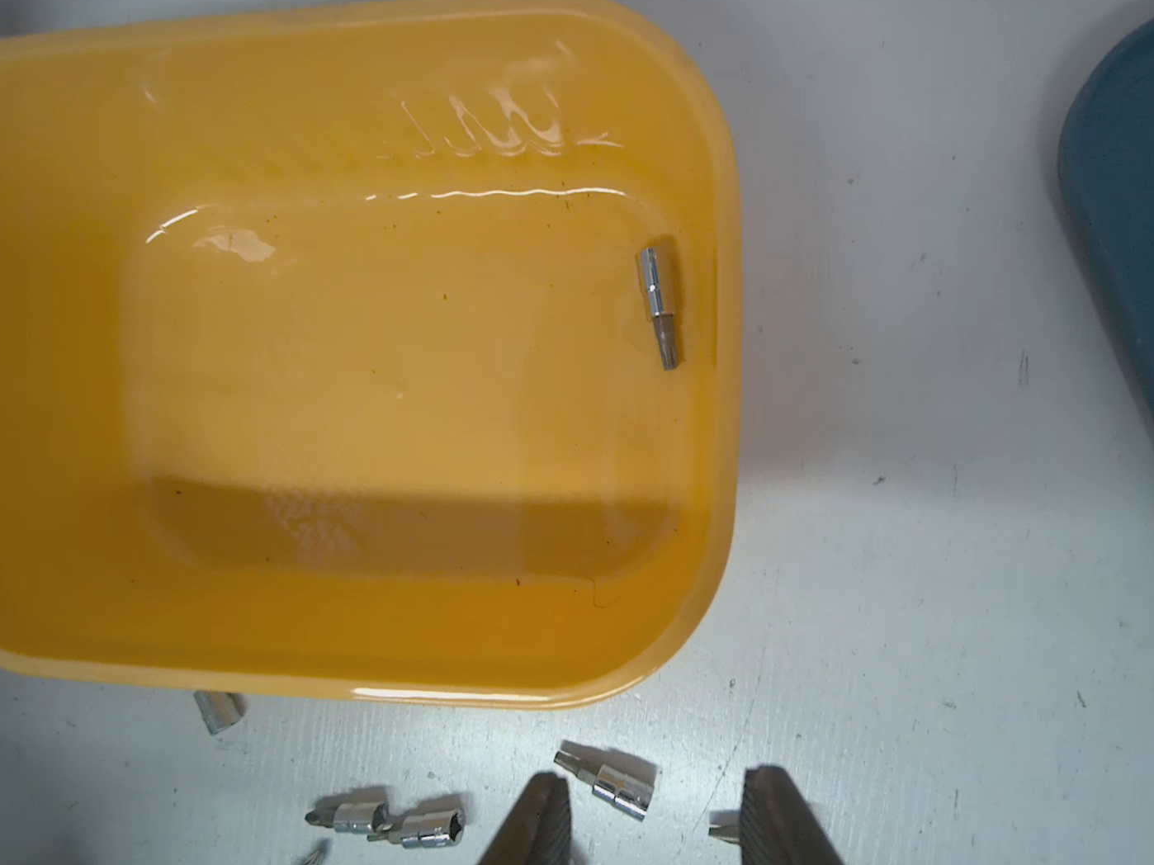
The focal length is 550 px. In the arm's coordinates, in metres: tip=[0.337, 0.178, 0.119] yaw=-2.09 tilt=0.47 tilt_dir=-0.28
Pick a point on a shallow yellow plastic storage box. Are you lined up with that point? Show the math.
Shallow yellow plastic storage box: pixel (292, 432)
Where the gripper would land: (644, 684)
Offset right in the image ≈ -0.139 m
Offset up in the image ≈ 0.061 m
Image right, in the arm's axes = (cos(yaw), sin(yaw)) = (cos(-2.09), sin(-2.09)) = (-0.496, -0.868)
Image up, in the arm's axes = (-sin(yaw), cos(yaw)) = (0.868, -0.496)
Move = offset right * image right + offset up * image up = -0.139 * (-0.496, -0.868) + 0.061 * (0.868, -0.496) = (0.122, 0.090) m
New position = tip + move = (0.337, 0.178) + (0.122, 0.090) = (0.459, 0.268) m
Distance to move = sqrt(0.122^2 + 0.090^2) = 0.152 m
Lined up (within 0.02 m)? 0.152 >= 0.02, so no
